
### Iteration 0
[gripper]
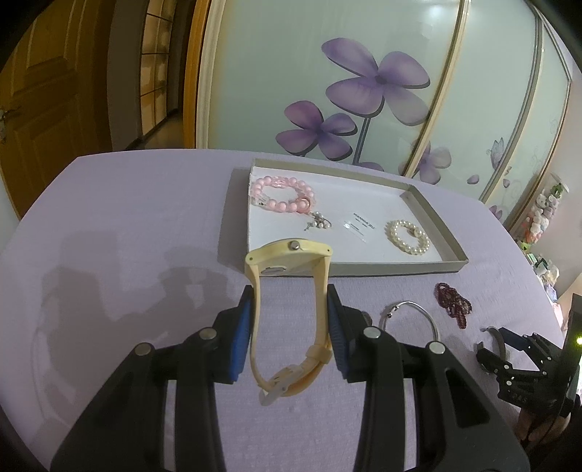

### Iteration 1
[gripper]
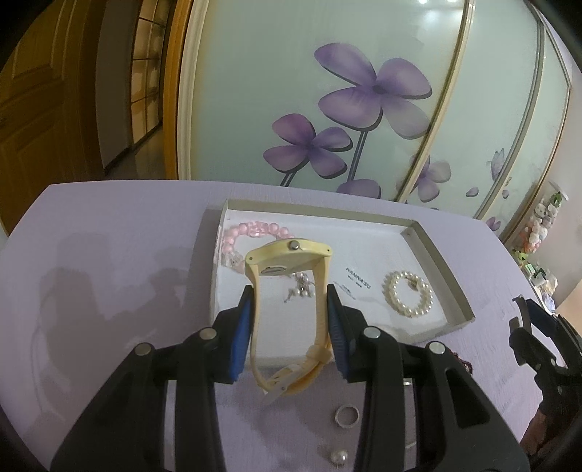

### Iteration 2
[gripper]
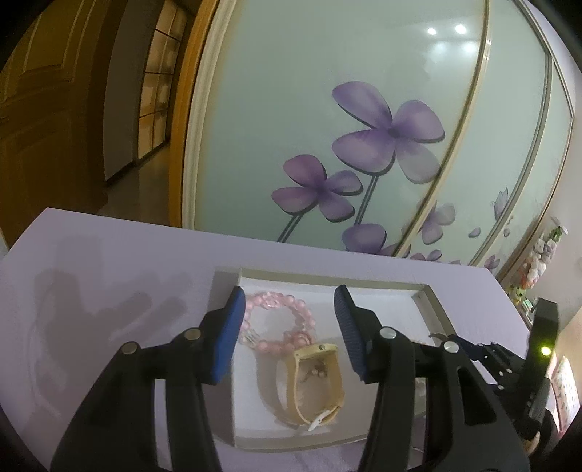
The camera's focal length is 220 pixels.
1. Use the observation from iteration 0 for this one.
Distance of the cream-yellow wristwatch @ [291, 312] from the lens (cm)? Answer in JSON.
{"value_cm": 18.1}
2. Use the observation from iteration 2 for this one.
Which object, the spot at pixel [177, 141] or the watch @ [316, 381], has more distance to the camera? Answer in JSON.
{"value": "spot at pixel [177, 141]"}
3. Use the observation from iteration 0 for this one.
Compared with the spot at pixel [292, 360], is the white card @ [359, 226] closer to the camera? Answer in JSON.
{"value": false}
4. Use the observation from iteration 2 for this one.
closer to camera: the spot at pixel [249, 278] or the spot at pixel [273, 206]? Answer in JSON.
{"value": "spot at pixel [249, 278]"}
